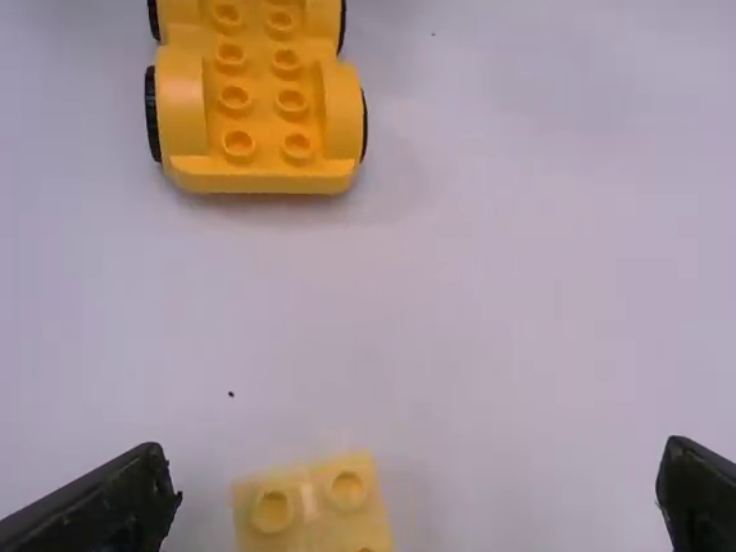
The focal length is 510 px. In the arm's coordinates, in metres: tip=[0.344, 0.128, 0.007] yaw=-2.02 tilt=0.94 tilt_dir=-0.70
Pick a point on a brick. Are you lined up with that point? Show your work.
Brick: pixel (318, 524)
Spot straight below the gripper: (378, 479)
Error right in the image ~ -0.014 m
Error up in the image ~ -0.009 m
Image right, in the arm's axes = (cos(yaw), sin(yaw)) = (cos(-2.02), sin(-2.02)) = (-0.434, -0.901)
Image up, in the arm's axes = (-sin(yaw), cos(yaw)) = (0.901, -0.434)
Move = error right * image right + error up * image up = -0.014 * (-0.434, -0.901) + (-0.009) * (0.901, -0.434) = (-0.002, 0.017) m
Goal = tip + move = (0.344, 0.128) + (-0.002, 0.017) = (0.342, 0.145) m
Length of the move = sqrt((-0.002)**2 + 0.017**2) = 0.017 m
Lined up (within 0.02 m)? 0.017 < 0.02, so yes
